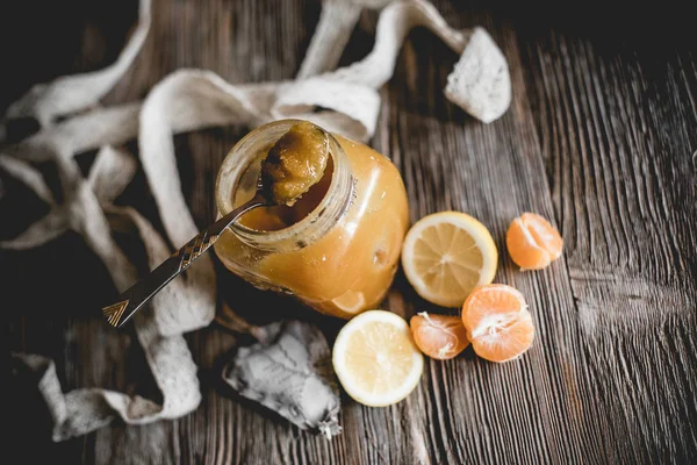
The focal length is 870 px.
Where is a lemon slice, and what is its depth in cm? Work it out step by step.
Pixel: (448, 257)
Opposite edges: (404, 273), (493, 240)
Size in the image = sqrt((493 - 404)^2 + (273 - 240)^2) = 95 px
True size ≈ 5.5 cm
Depth = focal length * true size / size in the image = 870 * 5.5 / 95 = 50.4 cm
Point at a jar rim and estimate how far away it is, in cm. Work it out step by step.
Pixel: (299, 227)
Opposite edges: (218, 169), (344, 209)
Size in the image = sqrt((344 - 218)^2 + (209 - 169)^2) = 132 px
True size ≈ 6.8 cm
Depth = focal length * true size / size in the image = 870 * 6.8 / 132 = 44.8 cm
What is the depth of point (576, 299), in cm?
51.8
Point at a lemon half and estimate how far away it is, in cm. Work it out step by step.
Pixel: (376, 358)
Opposite edges: (364, 312), (389, 403)
Size in the image = sqrt((389 - 364)^2 + (403 - 312)^2) = 94 px
True size ≈ 5.5 cm
Depth = focal length * true size / size in the image = 870 * 5.5 / 94 = 50.9 cm
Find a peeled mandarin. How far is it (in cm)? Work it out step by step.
Pixel: (497, 322)
Opposite edges: (482, 286), (514, 358)
Size in the image = sqrt((514 - 482)^2 + (358 - 286)^2) = 79 px
True size ≈ 4.4 cm
Depth = focal length * true size / size in the image = 870 * 4.4 / 79 = 48.5 cm
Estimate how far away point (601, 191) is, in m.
0.530
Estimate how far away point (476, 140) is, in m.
0.549
